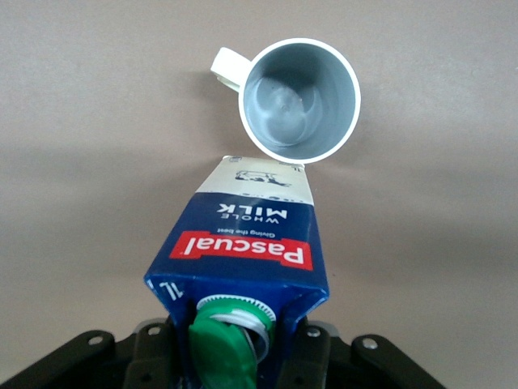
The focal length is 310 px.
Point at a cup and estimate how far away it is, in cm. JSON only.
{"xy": [299, 97], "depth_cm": 29.8}
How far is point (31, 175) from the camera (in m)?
0.310
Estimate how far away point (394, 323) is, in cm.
35.6
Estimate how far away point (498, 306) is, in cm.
35.4
